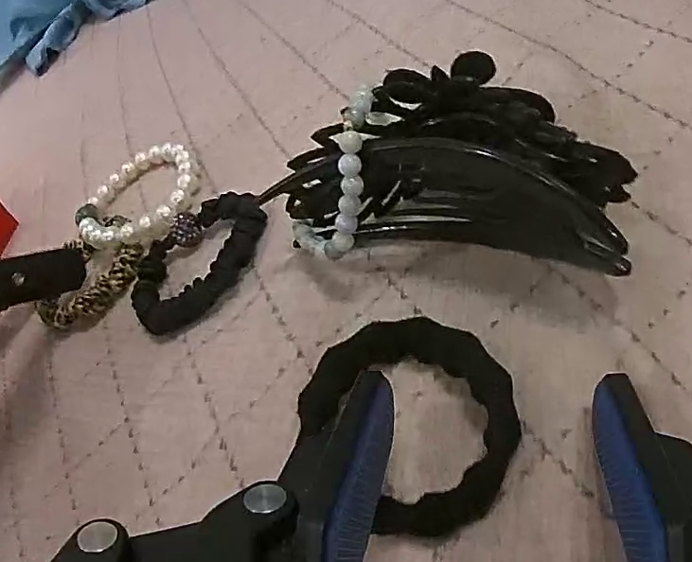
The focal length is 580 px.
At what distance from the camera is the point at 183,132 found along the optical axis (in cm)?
27.8

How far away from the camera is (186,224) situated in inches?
8.53

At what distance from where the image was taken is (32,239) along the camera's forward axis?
29.3 centimetres

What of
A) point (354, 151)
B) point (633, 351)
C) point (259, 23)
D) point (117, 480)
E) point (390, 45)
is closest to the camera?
point (633, 351)

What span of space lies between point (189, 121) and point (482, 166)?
19.9 centimetres

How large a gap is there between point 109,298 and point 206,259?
2.00 inches

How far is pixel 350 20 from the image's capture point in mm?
271

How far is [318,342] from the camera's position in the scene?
0.540 ft

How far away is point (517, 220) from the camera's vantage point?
139 millimetres

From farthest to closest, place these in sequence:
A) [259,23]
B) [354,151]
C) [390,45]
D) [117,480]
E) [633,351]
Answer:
[259,23] → [390,45] → [117,480] → [354,151] → [633,351]

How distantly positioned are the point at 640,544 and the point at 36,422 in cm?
21.4

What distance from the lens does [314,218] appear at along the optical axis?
0.170 metres

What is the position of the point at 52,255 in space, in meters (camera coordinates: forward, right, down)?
(0.223, -0.125, -0.008)

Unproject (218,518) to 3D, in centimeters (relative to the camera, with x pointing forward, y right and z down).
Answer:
(7.8, -2.0, 3.4)

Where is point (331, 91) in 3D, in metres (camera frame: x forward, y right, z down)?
(0.238, -0.008, -0.079)

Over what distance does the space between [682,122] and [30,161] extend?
1.309 feet

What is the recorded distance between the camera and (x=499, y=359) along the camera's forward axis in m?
0.136

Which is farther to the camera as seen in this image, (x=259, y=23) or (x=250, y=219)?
(x=259, y=23)

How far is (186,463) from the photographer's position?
16.1cm

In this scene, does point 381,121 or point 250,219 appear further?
point 250,219

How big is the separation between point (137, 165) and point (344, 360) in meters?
0.176

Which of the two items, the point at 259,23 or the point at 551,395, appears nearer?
the point at 551,395

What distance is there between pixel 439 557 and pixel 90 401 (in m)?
0.140
